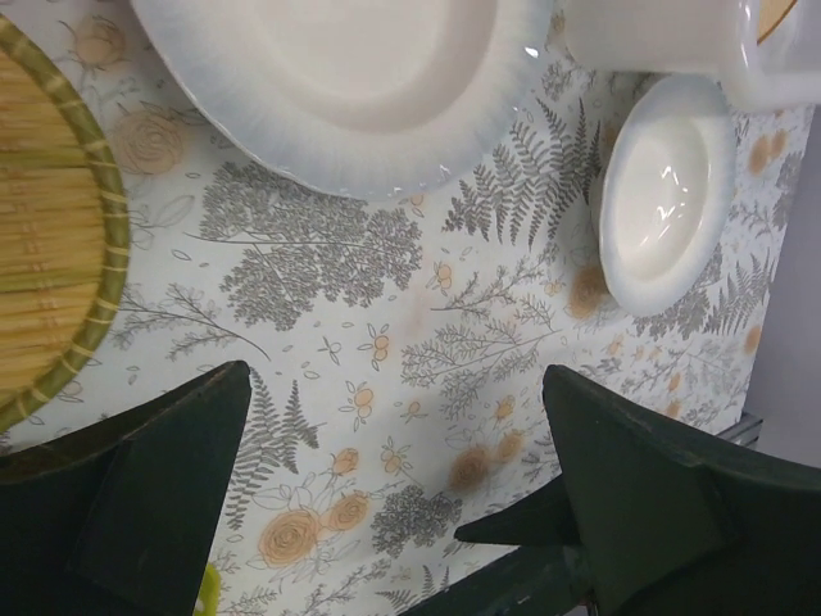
The Euclidean distance from the gripper fingertips to the fluted white plate seen at (366, 99) is 0.164 meters.
To line up with the woven straw-yellow plate seen at (64, 212), the gripper must shift left.
To be level with the woven straw-yellow plate seen at (64, 212), the gripper must still advance 0.071 meters.
